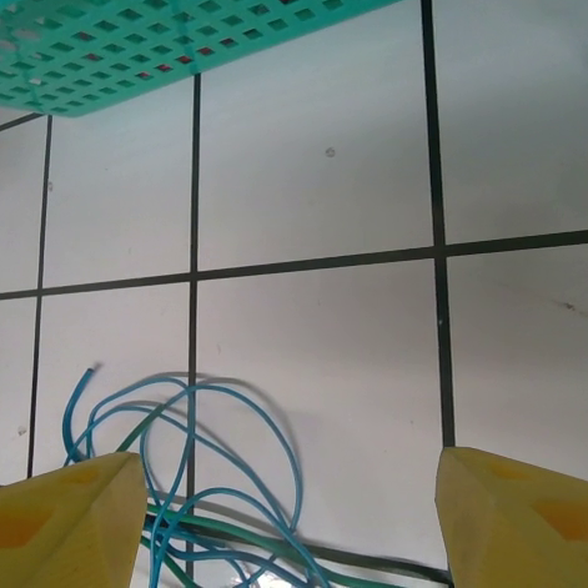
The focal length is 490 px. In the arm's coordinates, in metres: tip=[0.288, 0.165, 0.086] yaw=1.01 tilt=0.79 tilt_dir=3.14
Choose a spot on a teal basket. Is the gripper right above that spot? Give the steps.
Teal basket: at (61, 51)
Spot straight below the gripper: (401, 436)
Error right in the image ≈ -0.092 m
Error up in the image ≈ 0.132 m
Image right, in the arm's axes = (cos(yaw), sin(yaw)) = (cos(1.01), sin(1.01)) = (0.532, 0.847)
Image up, in the arm's axes = (-sin(yaw), cos(yaw)) = (-0.847, 0.532)
Move = error right * image right + error up * image up = -0.092 * (0.532, 0.847) + 0.132 * (-0.847, 0.532) = (-0.161, -0.008) m
Target = tip + move = (0.288, 0.165) + (-0.161, -0.008) = (0.127, 0.157) m
Distance to move = sqrt((-0.161)^2 + (-0.008)^2) = 0.161 m
Lined up (within 0.02 m)? 0.161 >= 0.02, so no
